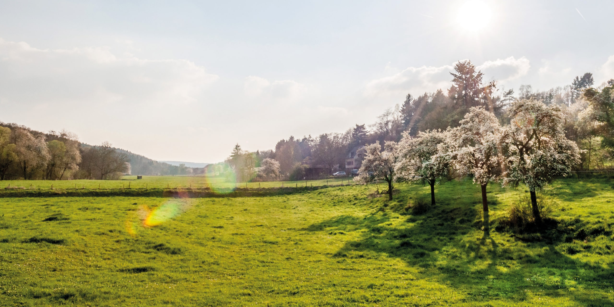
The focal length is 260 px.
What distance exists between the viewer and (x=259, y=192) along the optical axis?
53.1 metres

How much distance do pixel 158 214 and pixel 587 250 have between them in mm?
37264

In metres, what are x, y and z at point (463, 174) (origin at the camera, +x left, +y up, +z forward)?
(-15.77, -2.12, 26.17)

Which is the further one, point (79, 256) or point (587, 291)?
point (79, 256)

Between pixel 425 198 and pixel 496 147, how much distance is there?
14.5 meters

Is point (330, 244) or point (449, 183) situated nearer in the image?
point (330, 244)

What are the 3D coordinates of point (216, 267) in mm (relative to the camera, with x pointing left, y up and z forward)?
(5740, -7250, 16484)

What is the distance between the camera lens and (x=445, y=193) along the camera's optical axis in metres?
34.8

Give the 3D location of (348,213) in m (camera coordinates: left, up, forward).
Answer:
(-5.36, -7.80, 33.81)

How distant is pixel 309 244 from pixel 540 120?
20608 mm

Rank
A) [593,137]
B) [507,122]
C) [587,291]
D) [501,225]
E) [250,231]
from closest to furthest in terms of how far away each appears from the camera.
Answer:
[587,291] < [501,225] < [250,231] < [593,137] < [507,122]

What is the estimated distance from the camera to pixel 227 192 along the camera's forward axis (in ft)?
170

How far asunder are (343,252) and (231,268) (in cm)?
815

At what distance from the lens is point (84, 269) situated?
48.7 feet

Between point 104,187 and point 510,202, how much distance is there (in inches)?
2534

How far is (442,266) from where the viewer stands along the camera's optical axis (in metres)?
16.0

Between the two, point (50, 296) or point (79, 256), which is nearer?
point (50, 296)

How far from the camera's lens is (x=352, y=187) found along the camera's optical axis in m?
51.8

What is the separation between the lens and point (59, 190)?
44.0m

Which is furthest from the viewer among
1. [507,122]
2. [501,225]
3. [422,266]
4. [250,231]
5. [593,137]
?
[507,122]

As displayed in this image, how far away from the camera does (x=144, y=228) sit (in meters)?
24.0

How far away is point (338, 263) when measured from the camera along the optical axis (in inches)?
683

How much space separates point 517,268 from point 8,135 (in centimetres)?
10170
